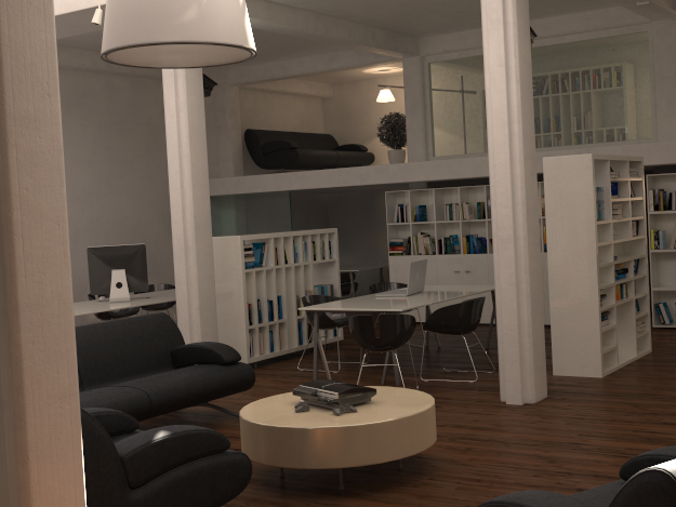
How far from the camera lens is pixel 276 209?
63.9ft

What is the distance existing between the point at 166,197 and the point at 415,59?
576 centimetres

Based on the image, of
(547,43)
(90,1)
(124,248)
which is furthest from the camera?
(547,43)

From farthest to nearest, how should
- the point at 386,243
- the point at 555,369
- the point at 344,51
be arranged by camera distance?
the point at 386,243 > the point at 344,51 > the point at 555,369

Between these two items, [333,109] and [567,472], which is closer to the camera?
[567,472]

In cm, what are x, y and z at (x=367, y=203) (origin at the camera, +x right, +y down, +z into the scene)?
(72, -122, 2350)

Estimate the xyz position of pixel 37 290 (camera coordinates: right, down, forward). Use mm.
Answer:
(-1543, 188, 5023)

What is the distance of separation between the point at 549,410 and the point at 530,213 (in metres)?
2.09

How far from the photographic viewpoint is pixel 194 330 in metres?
12.9

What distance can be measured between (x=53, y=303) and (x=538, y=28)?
1313 centimetres

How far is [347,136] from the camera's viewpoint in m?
23.7

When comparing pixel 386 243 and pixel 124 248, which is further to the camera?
pixel 386 243

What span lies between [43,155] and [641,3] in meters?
10.7

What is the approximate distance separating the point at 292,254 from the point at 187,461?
8246 millimetres

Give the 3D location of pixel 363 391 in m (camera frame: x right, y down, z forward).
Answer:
(0.22, 1.14, 7.88)

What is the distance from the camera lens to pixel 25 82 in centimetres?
499

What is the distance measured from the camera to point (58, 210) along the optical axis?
16.9 ft

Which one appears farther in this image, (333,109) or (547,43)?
(333,109)

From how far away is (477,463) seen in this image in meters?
8.02

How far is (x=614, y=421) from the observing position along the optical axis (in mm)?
9198

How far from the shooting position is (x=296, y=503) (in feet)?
23.8

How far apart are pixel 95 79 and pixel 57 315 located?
1383 cm

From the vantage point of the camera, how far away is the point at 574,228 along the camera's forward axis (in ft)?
37.7
